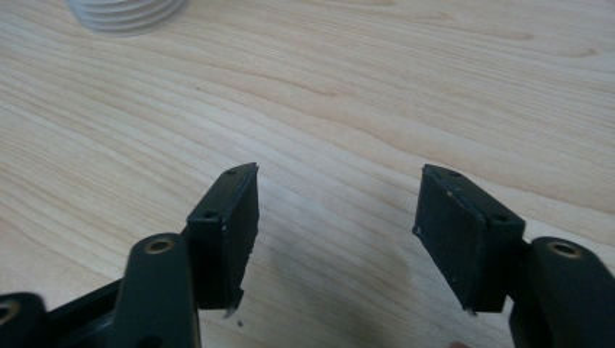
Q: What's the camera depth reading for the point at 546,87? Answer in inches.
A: Approximately 6.4 inches
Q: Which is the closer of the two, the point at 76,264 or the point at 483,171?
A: The point at 76,264
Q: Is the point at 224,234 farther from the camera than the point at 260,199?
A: Nope
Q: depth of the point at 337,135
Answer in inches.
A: Approximately 5.7 inches
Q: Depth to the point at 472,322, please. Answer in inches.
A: Approximately 4.1 inches
